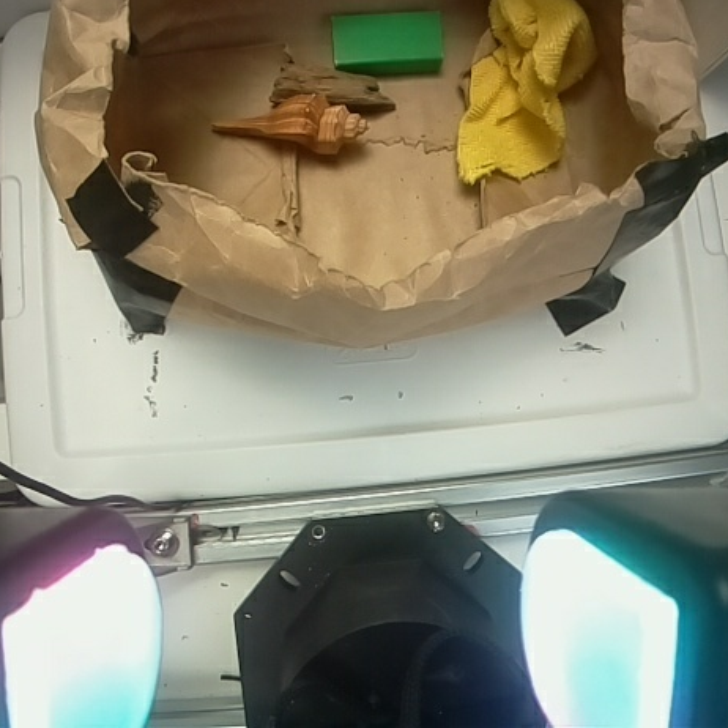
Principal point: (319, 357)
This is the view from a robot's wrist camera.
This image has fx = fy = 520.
Estimate where the shell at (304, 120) is relative to the camera in 3D, returning x, y, z in centimeters with axes x right, y down, z forward. -> (-0.8, -12.1, 26.2)
